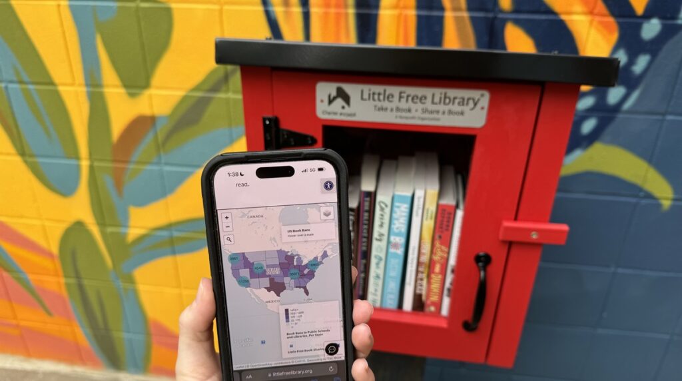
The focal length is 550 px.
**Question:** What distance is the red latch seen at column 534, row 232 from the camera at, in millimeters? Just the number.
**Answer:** 688

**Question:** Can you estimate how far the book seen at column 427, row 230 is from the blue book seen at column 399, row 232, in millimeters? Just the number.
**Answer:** 38

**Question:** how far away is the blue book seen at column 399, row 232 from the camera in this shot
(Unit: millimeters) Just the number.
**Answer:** 751

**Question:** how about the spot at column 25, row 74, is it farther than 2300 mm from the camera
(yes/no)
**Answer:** no

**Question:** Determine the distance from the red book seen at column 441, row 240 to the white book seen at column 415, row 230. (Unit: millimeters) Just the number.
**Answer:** 39

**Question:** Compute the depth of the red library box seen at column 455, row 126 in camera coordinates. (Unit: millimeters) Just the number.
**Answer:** 661

